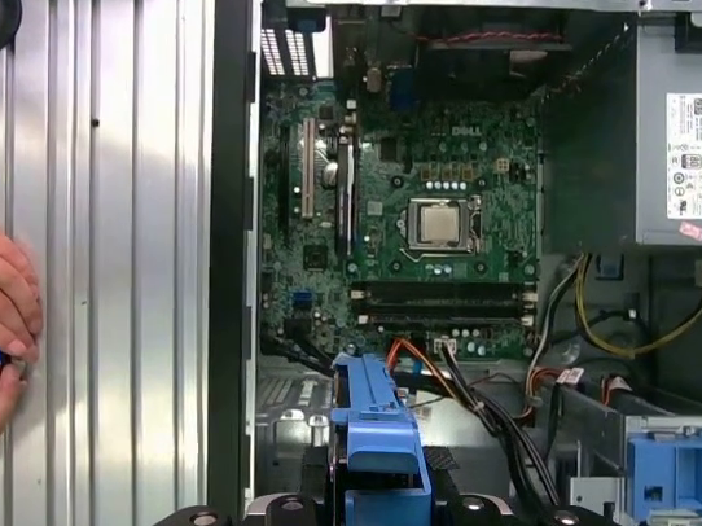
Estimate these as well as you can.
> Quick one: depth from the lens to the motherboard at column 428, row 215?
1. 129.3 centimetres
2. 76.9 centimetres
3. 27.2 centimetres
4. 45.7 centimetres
4
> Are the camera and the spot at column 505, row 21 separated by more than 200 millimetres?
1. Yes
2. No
1
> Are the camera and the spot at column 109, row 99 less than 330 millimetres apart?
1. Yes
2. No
2
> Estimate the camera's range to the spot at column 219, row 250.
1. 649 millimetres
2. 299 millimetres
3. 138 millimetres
2
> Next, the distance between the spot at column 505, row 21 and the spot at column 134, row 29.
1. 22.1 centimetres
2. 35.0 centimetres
2
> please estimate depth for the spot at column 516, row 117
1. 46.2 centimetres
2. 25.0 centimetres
1
